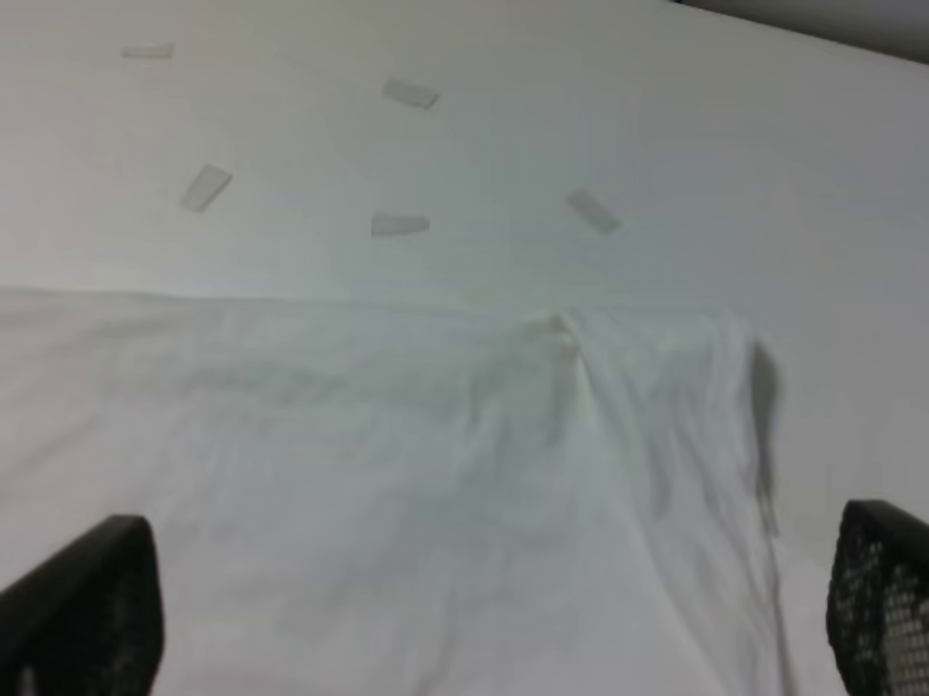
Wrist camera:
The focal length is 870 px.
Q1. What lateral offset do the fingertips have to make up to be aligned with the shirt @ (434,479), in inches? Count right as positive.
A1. -0.6

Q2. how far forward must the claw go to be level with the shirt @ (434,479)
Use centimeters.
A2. 25.4

